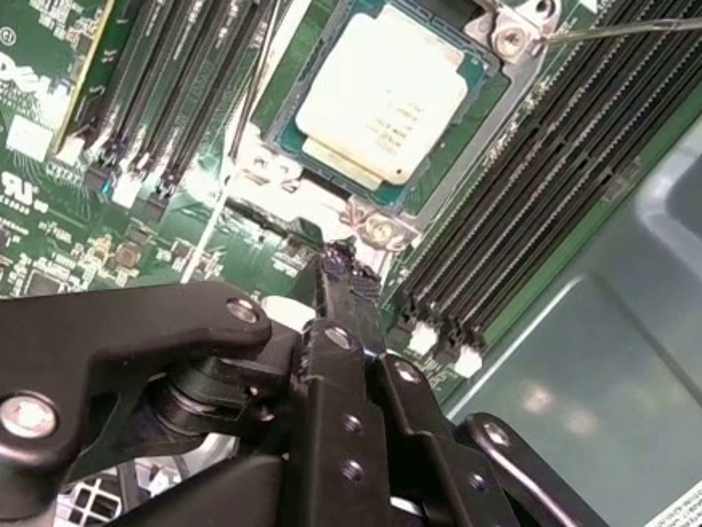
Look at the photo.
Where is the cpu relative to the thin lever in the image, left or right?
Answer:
left
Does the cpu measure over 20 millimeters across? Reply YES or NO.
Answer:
YES
